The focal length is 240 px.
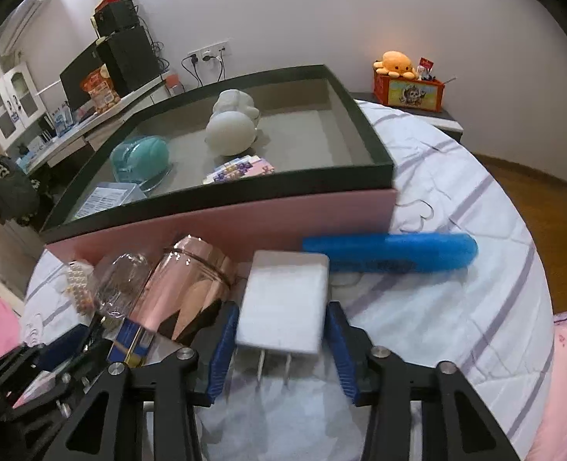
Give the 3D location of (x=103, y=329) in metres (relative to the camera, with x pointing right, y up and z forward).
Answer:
(-0.123, -0.064, 0.118)

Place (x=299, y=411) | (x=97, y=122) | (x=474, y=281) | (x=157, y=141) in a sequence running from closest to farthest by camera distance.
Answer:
1. (x=299, y=411)
2. (x=474, y=281)
3. (x=157, y=141)
4. (x=97, y=122)

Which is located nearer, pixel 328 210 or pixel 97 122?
pixel 328 210

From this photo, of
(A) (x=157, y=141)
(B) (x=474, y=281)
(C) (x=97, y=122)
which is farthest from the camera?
(C) (x=97, y=122)

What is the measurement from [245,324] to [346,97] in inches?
6.93

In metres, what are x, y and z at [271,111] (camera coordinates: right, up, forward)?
(-0.015, 0.153, 0.280)

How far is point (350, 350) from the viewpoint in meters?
0.076

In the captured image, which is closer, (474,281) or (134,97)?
(474,281)

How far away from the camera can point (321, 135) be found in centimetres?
22.6

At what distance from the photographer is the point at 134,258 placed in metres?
0.131

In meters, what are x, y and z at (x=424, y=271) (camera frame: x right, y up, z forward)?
(0.080, -0.022, 0.117)

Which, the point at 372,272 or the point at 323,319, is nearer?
the point at 323,319

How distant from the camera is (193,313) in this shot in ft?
0.315

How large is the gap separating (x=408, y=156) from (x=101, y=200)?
0.914 feet

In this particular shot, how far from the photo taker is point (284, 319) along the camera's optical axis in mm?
99

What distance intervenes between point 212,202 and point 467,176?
0.205m

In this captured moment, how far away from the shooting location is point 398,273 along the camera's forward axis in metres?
0.122

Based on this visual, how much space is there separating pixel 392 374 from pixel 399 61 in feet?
3.883

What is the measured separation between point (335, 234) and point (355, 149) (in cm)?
7.9

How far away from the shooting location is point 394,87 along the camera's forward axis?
87.4 centimetres

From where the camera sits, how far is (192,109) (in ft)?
0.923

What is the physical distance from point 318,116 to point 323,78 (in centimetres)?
5.7

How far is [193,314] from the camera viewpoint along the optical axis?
96 mm
